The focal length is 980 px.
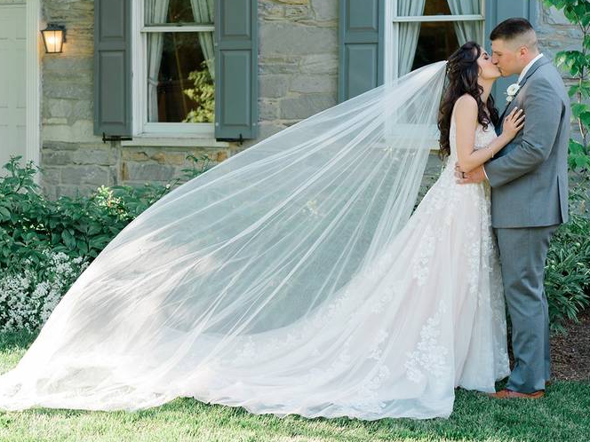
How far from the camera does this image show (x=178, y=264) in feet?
15.3

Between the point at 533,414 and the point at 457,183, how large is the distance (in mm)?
1152

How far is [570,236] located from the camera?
6307mm

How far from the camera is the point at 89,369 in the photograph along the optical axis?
178 inches

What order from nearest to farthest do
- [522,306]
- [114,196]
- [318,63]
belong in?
[522,306] < [114,196] < [318,63]

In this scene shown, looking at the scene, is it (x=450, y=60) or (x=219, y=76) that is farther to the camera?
(x=219, y=76)

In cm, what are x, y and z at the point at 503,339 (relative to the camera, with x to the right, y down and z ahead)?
(104, 59, 487)

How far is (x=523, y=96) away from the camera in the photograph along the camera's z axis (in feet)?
15.0

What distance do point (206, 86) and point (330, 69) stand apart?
4.35 feet

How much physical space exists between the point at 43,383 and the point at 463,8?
5.30 m

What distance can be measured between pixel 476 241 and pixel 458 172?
1.15 ft

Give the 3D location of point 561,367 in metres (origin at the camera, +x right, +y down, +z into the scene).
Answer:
(1.47, 0.81, 5.38)

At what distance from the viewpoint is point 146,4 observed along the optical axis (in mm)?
9185

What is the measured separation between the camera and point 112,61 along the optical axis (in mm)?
9068

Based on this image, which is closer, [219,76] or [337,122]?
[337,122]

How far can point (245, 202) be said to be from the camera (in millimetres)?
4796

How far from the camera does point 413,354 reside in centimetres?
451

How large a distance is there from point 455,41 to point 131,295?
15.5 ft

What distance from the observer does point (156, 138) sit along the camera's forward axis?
9036 mm

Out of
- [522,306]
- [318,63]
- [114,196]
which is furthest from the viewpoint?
[318,63]

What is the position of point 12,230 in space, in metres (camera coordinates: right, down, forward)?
(-1.90, 0.06, 6.62)

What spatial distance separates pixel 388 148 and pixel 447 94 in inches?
15.6

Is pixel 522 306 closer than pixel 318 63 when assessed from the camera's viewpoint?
Yes
